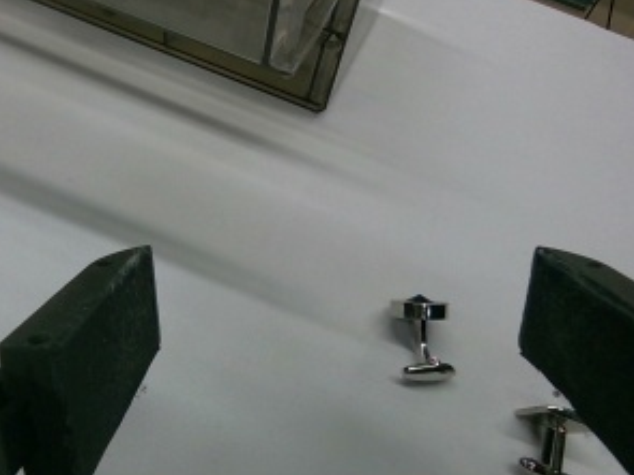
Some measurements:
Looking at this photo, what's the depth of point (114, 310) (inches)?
About 3.0 inches
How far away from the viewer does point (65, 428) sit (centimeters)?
About 6.1 centimeters
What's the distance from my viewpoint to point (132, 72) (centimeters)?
About 20.3 centimeters
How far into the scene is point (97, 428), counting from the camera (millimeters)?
About 70 millimeters
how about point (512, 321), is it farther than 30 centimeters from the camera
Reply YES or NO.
NO
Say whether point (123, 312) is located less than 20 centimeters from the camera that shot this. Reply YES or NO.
YES
